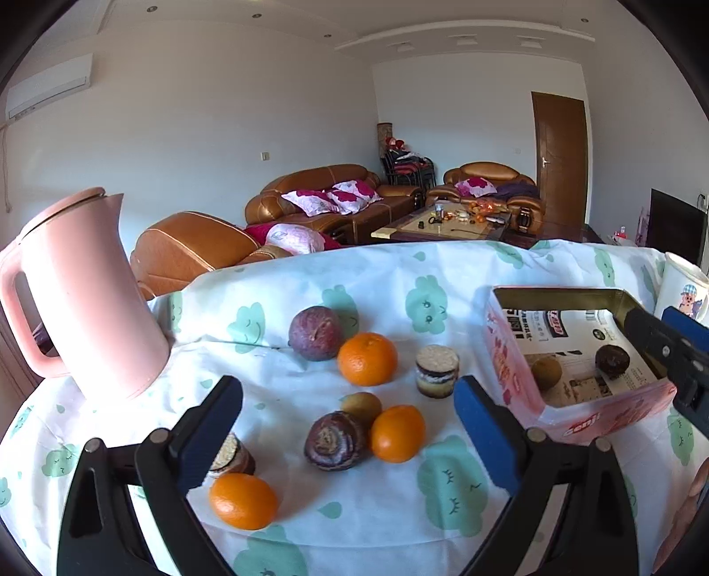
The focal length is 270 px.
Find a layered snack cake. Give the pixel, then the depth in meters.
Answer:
(437,371), 0.180 meters

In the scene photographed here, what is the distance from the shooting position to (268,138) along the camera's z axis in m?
2.407

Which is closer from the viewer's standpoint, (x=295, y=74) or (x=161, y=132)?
(x=161, y=132)

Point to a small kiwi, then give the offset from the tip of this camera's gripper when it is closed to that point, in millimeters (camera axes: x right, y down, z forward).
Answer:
[361,406], offset (11, 35, 42)

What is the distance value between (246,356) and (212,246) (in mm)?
925

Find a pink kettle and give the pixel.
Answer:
[84, 297]

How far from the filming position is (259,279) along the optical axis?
292 millimetres

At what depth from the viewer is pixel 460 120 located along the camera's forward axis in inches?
127.20

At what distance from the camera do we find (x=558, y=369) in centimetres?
15.7

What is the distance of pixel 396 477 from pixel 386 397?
2.73 inches

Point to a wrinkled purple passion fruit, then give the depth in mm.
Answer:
(336, 441), 146 mm

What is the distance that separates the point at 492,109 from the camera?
113.03 inches

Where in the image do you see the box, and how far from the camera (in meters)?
(519,377), 0.151 meters

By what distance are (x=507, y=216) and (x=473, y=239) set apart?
0.795m

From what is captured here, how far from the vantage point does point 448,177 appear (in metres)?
3.485

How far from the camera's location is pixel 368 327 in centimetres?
27.1

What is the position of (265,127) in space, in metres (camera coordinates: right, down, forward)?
(-0.853, -1.841, 2.325)

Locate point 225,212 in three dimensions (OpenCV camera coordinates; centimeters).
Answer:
(-113.4, -84.9, 226.3)

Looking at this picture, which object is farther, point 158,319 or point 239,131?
point 239,131

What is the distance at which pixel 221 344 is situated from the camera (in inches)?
10.46

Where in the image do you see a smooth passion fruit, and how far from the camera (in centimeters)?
[316, 333], 22.1 centimeters

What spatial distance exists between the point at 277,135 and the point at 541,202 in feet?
10.607

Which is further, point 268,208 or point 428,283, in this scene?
point 268,208
